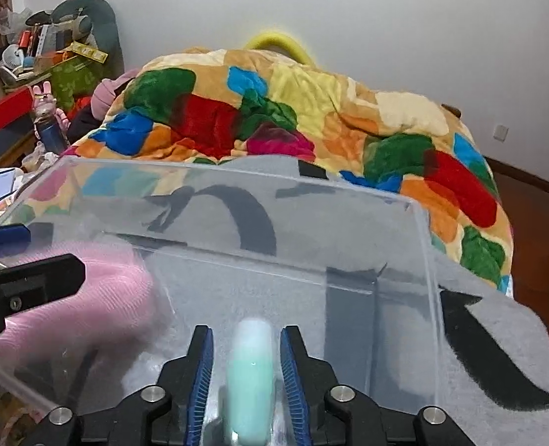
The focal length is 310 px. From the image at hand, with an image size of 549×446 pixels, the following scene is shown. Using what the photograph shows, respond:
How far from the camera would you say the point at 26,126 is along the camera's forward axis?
33.42 inches

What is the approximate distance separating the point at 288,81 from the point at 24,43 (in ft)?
5.593

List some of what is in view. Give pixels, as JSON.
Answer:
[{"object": "mint-green tube", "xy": [252, 388]}, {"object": "clear plastic bin", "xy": [423, 250]}]

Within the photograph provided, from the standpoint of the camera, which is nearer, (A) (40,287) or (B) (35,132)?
(A) (40,287)

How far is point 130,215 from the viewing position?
8.52 inches

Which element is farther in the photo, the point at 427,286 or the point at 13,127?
the point at 13,127

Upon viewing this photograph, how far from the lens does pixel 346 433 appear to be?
5.9 centimetres

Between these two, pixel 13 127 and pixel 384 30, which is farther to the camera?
pixel 384 30

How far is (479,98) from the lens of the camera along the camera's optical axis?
128.4 centimetres

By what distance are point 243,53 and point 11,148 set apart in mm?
900

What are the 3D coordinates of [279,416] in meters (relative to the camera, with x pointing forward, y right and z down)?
(0.138, 0.005, 0.101)

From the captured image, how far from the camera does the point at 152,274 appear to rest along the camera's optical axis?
0.673 ft

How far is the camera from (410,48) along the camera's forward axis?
1227mm

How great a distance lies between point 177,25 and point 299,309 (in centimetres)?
165.9

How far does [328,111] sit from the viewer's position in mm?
665

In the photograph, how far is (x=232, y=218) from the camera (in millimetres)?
199

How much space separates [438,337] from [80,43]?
1829 millimetres

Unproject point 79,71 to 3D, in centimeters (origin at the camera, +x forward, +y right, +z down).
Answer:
(121.0, -96.4, -82.8)
